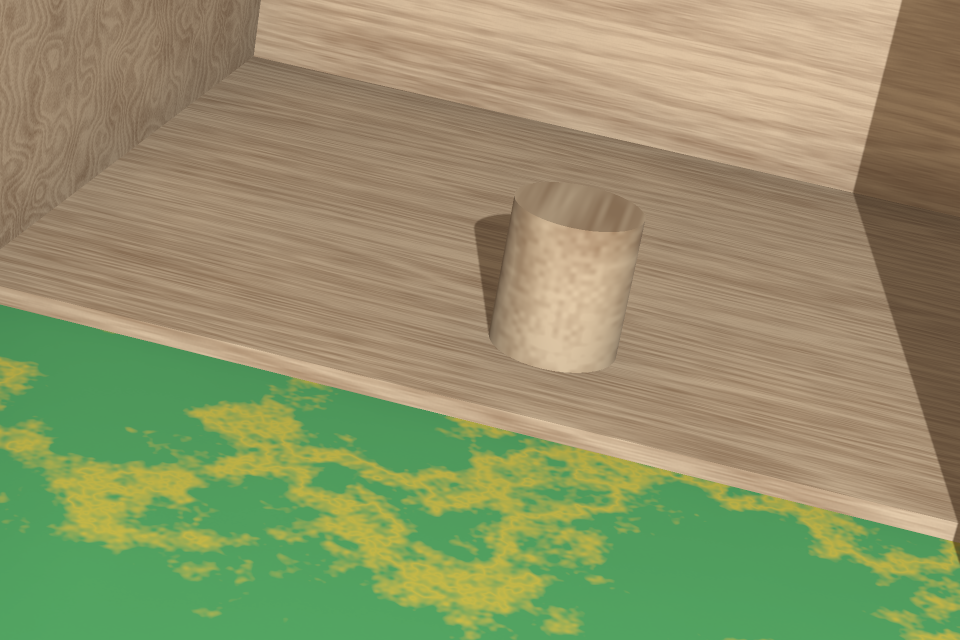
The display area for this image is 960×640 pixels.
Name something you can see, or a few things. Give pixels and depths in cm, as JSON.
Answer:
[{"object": "cylinder", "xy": [566, 276], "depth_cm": 62.5}]

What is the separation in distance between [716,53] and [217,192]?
232 millimetres

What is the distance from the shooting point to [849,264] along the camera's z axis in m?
0.77

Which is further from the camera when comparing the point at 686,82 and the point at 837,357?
the point at 686,82

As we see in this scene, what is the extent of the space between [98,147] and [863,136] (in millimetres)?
318

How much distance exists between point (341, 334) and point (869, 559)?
6.92 inches

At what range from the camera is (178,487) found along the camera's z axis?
542 mm

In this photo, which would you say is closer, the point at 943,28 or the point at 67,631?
the point at 67,631

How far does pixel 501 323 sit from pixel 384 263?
0.225ft

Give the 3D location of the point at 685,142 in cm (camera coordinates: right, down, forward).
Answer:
(8.6, -7.5, 86.1)

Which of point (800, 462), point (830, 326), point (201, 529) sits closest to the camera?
point (201, 529)

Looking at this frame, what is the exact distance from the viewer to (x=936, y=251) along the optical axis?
80.3 cm

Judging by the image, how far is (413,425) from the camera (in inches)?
23.60

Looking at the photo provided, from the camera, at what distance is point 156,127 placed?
779 mm

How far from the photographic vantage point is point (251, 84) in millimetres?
851

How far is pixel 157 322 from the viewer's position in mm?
621

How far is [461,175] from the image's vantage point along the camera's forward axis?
2.594 ft

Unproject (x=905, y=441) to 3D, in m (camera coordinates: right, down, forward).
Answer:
(0.131, 0.037, 0.633)
